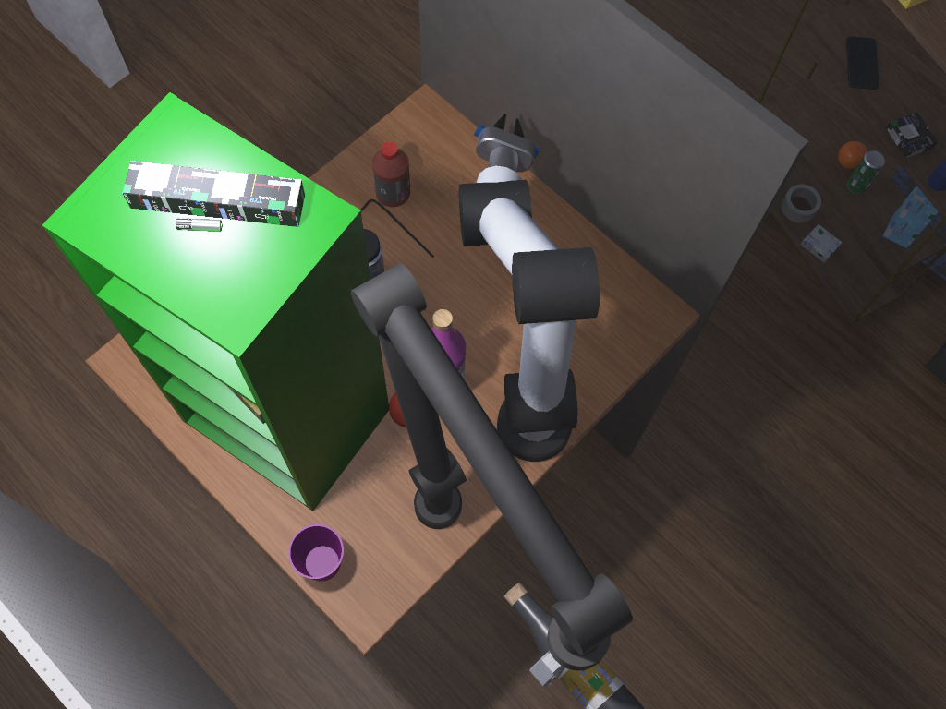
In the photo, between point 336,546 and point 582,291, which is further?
point 336,546

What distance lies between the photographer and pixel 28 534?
1875 millimetres

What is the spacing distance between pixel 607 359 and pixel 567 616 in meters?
0.84

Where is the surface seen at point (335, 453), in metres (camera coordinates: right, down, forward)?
(-0.224, 0.162, 1.730)

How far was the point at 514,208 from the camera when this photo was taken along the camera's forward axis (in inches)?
64.19

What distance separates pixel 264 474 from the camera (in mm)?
1819

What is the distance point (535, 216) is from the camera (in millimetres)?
2037

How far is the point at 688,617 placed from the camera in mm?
2656

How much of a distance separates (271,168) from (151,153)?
0.14 metres

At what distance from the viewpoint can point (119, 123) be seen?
316.1 centimetres

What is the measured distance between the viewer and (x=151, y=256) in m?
1.20

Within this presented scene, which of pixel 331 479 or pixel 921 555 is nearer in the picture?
pixel 331 479

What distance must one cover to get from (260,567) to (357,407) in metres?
1.14

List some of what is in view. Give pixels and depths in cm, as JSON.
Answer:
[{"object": "bottle", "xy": [391, 175], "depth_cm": 193.8}, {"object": "cup", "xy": [316, 552], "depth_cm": 177.9}]

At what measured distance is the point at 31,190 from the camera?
306.7 cm

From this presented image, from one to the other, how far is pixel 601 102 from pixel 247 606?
5.209 ft

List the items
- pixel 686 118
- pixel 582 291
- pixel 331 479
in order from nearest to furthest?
pixel 582 291 → pixel 686 118 → pixel 331 479

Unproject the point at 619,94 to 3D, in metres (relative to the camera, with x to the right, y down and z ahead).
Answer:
(0.231, -0.410, 1.668)
